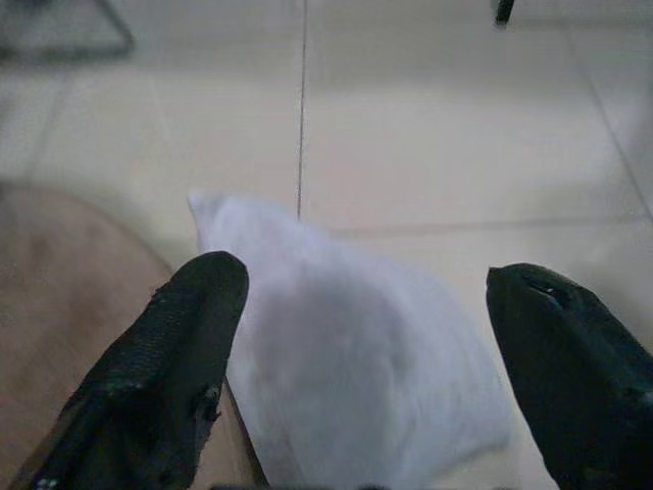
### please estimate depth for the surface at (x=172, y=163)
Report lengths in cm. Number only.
84.8

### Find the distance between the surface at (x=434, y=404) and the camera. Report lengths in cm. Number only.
29.4

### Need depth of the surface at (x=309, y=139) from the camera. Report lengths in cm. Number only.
82.7

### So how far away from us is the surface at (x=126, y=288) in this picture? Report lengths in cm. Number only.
30.0

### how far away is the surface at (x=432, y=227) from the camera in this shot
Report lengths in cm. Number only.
69.3

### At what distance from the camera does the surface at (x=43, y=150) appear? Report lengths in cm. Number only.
92.1

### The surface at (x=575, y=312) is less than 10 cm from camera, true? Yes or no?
Yes

